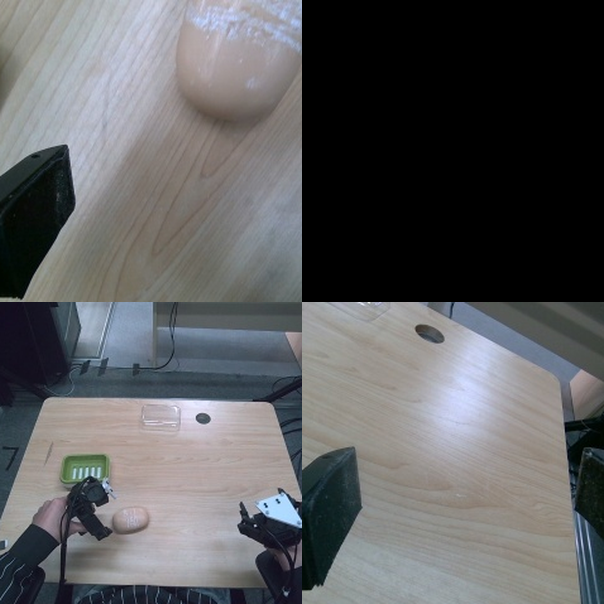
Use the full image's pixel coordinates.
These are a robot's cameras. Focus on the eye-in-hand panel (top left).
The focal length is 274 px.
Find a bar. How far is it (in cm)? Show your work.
Pixel: (248, 57)
Edge pixels: (176, 60), (301, 60)
Size in the image = 301 - 176 = 125 px
Actual size: about 5.4 cm
Distance from the camera = focal length * actual size / size in the image = 274 * 5.4 / 125 = 11.8 cm
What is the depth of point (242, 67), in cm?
11.4
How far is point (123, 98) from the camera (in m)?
0.143
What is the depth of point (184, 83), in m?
0.126
